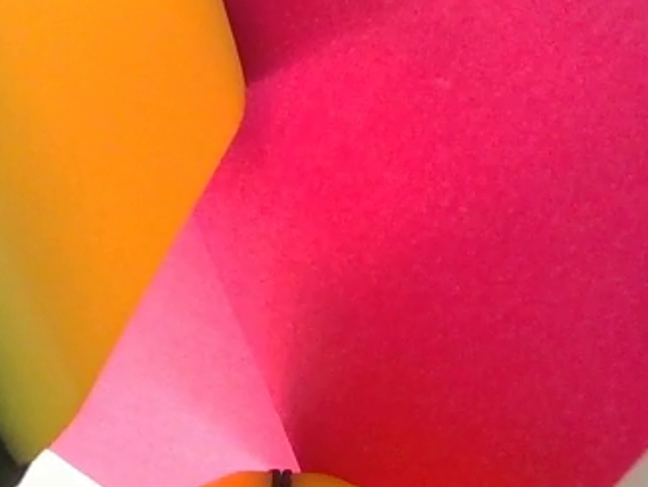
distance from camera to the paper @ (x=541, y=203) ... 6.7 cm.
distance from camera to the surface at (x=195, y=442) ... 10.6 cm.
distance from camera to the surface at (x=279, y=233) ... 8.2 cm.
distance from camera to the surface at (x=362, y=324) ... 8.2 cm.
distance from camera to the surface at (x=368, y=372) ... 8.4 cm.
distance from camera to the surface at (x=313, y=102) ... 7.3 cm.
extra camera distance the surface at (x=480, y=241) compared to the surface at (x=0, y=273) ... 2.6 cm.
